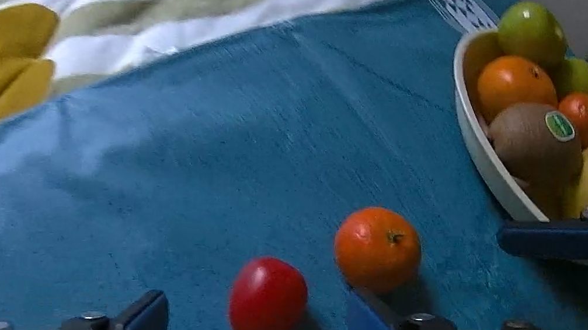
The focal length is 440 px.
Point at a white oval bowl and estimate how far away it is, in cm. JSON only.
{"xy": [466, 98], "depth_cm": 22.3}
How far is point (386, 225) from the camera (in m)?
0.18
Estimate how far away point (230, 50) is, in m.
0.26
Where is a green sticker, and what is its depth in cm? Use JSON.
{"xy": [560, 127], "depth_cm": 19.4}
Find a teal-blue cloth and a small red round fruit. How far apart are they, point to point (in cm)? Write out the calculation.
Teal-blue cloth: at (180, 145), depth ≈ 21.6 cm
Small red round fruit: at (267, 300), depth ≈ 15.5 cm
Gap in the image plane ≈ 7.7 cm
Depth gap = 21.6 - 15.5 = 6.1 cm
Total distance = √(gap in the image plane² + depth gap²) = √(7.7² + 6.1²) = 9.8 cm
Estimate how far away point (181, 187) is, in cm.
20.5
